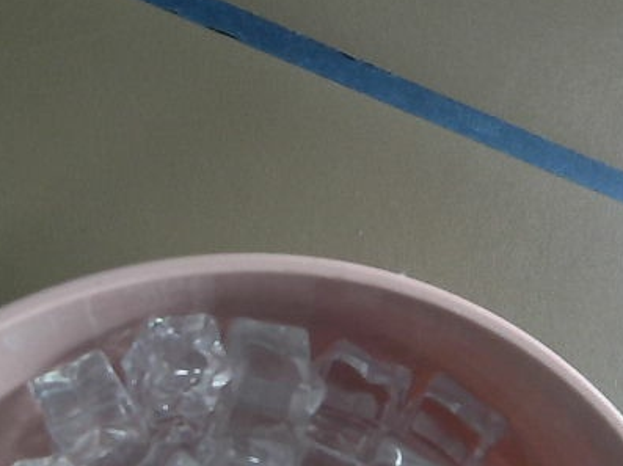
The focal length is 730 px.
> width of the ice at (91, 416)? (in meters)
0.020 m
